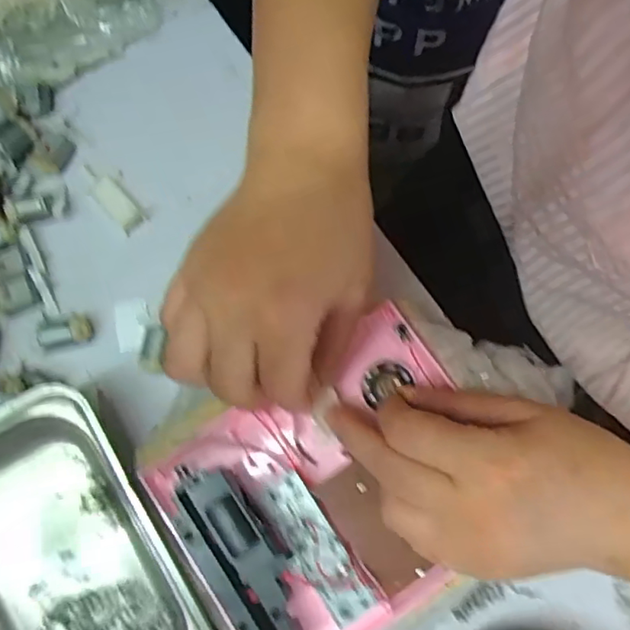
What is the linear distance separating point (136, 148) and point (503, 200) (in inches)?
9.52

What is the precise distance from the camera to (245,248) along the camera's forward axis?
24.2 centimetres

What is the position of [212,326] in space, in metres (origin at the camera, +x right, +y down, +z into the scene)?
(-0.044, 0.005, 0.244)

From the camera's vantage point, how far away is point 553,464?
0.232 m

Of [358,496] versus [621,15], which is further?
[358,496]

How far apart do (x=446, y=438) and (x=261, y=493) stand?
0.348 feet

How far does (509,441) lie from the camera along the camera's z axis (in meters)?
0.236

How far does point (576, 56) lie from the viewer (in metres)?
0.216

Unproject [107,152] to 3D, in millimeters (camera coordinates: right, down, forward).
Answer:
(-138, -108, 378)

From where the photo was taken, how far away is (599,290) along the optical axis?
0.308m

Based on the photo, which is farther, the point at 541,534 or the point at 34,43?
the point at 34,43

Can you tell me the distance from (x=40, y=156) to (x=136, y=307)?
118 millimetres

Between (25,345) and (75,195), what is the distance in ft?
0.332

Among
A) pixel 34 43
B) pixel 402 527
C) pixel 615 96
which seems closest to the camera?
pixel 615 96

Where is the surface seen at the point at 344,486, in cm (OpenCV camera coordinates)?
(1.6, 9.1, 30.1)

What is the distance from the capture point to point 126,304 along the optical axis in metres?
0.357

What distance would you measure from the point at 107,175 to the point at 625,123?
30.0 centimetres

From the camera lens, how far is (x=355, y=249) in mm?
246

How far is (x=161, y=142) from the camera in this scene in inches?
14.98

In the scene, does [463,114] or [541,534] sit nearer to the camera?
[541,534]

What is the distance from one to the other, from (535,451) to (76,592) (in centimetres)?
25.3

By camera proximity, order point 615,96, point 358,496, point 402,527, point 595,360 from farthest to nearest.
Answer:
point 595,360 → point 358,496 → point 402,527 → point 615,96

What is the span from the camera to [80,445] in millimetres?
321
